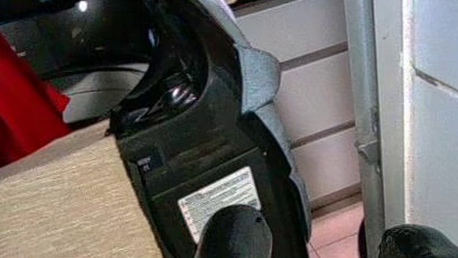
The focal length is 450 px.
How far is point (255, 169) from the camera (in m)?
0.358
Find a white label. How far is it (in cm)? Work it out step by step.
Position in the image: (235, 189)
Edge pixels: (185, 222), (255, 187)
Size in the image = sqrt((255 - 185)^2 + (222 - 187)^2) = 78 px
Real size ≈ 6.1 cm
Depth = focal length * real size / size in the image = 450 * 6.1 / 78 = 35.2 cm
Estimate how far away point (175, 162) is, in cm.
32.3
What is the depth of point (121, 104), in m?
0.316
